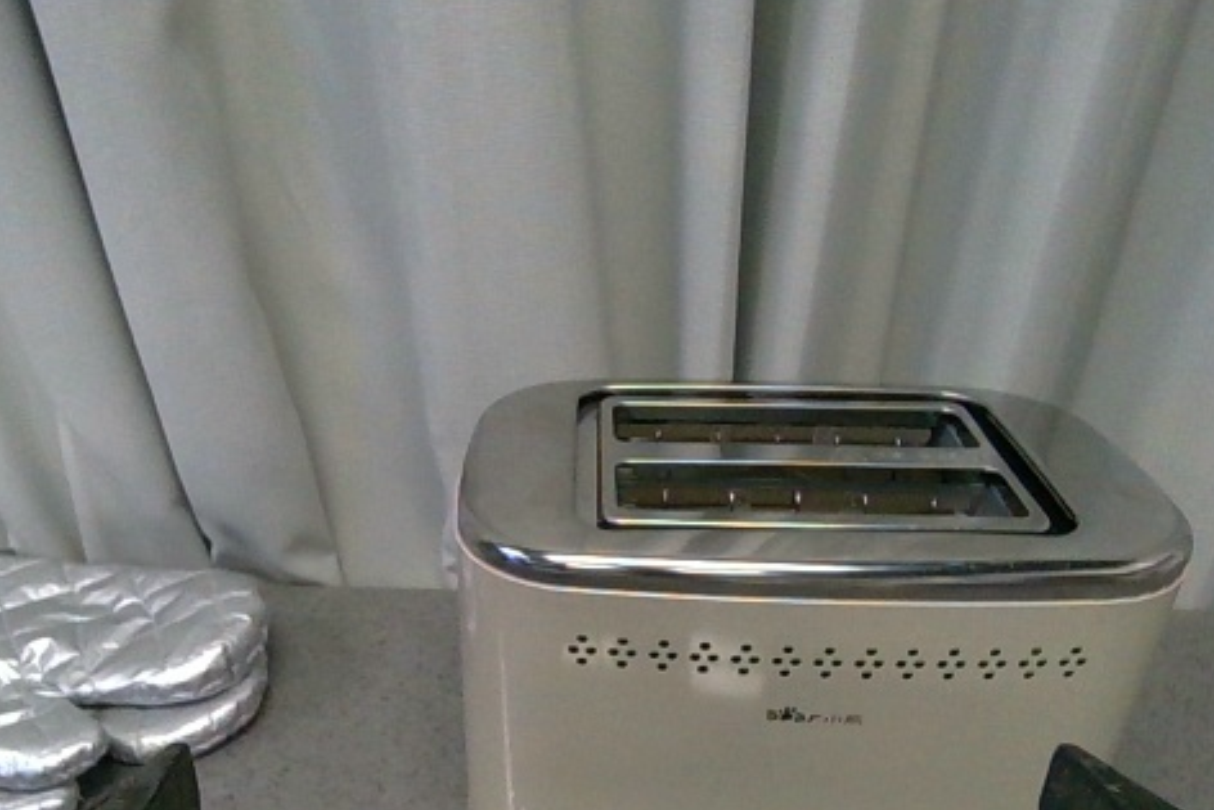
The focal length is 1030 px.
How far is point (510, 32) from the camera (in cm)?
46.3
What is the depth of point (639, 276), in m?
0.548
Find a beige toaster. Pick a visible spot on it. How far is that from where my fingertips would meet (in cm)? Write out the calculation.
Where the fingertips would meet: pixel (595, 772), depth ≈ 10.0 cm
Beige toaster: pixel (790, 633), depth ≈ 32.7 cm
Ahead = object depth - fingertip depth = 32.7 - 10.0 = 22.7 cm
Right of the fingertips ≈ 8.0 cm
Down from the fingertips ≈ 0.7 cm
Straight-line distance = √(ahead² + right² + down²) = √(22.7² + 8.0² + 0.7²) = 24.1 cm
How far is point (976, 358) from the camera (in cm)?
55.9
